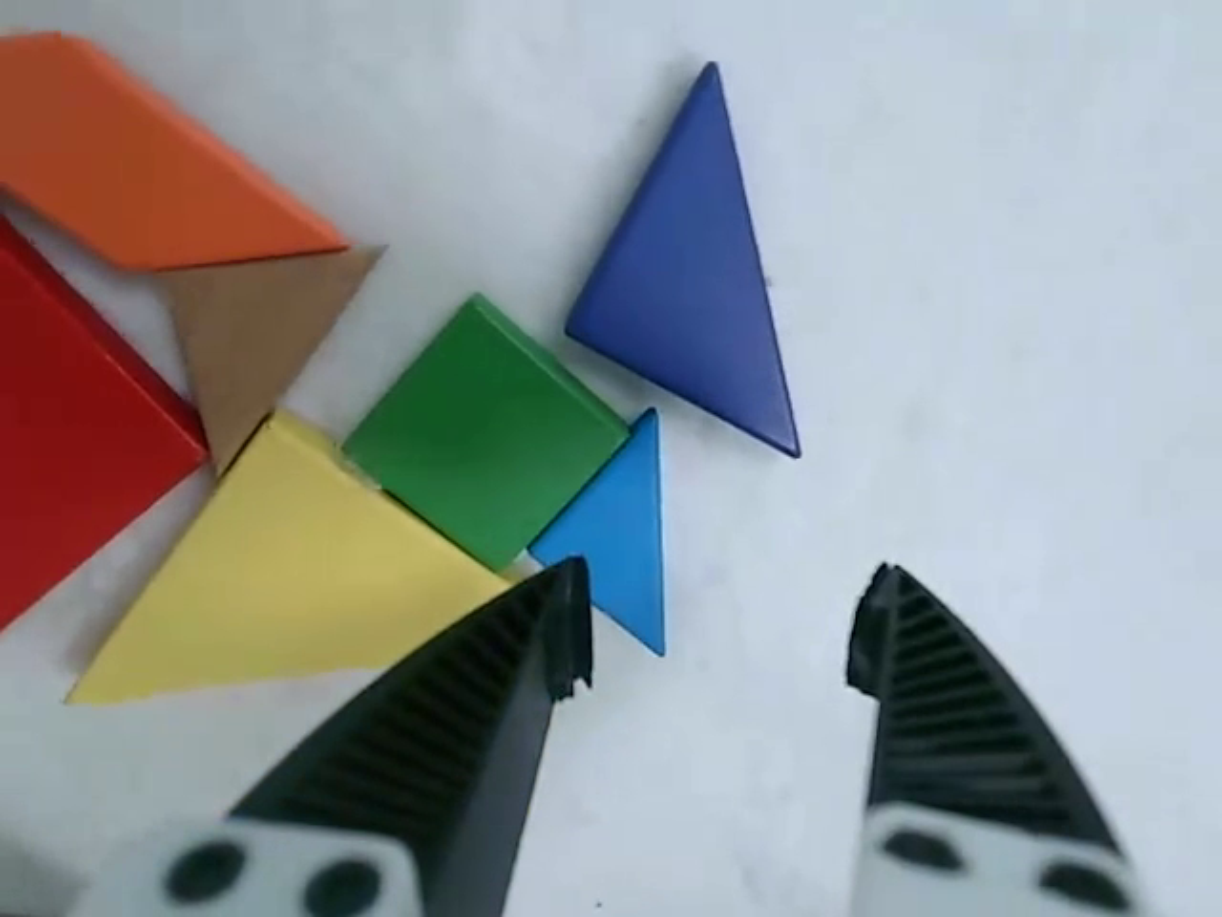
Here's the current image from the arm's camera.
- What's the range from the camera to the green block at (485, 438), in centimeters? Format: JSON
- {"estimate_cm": 14.9}
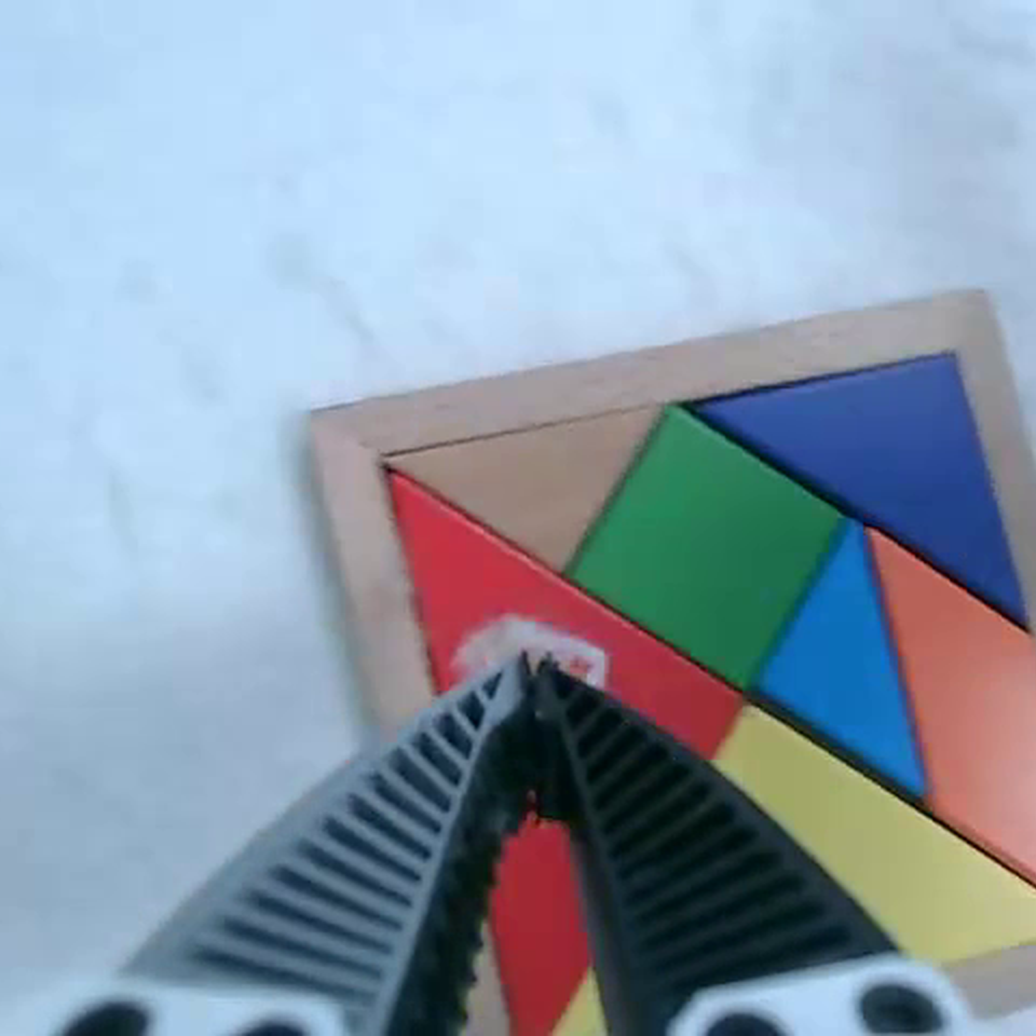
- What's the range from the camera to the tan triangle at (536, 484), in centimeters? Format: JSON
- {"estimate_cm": 15.9}
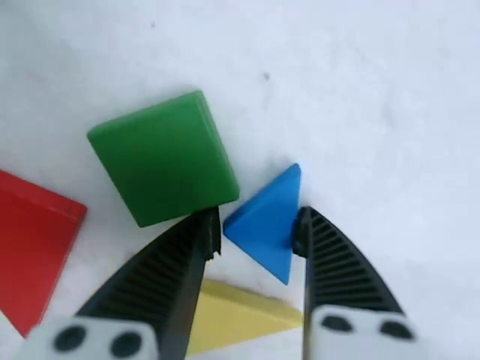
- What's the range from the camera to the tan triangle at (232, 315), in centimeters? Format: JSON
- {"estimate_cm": 13.3}
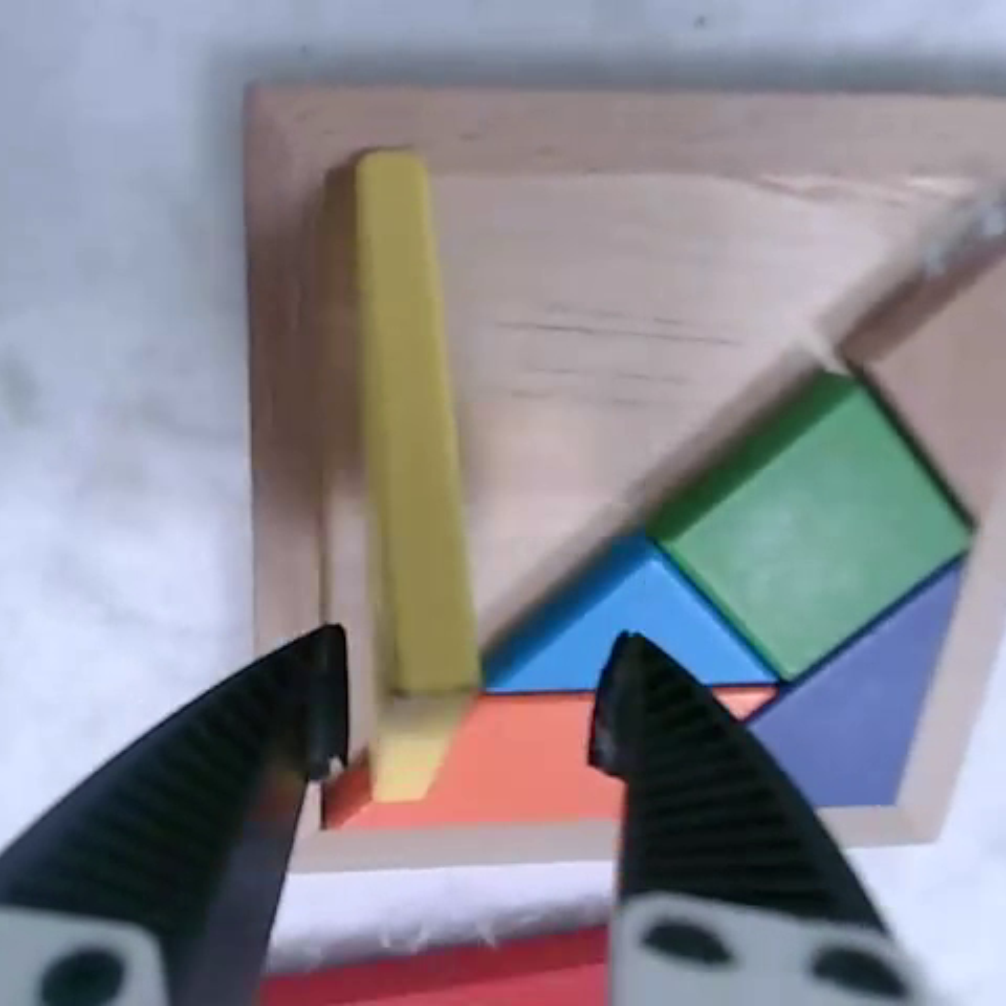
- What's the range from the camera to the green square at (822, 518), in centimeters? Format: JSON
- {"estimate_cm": 14.2}
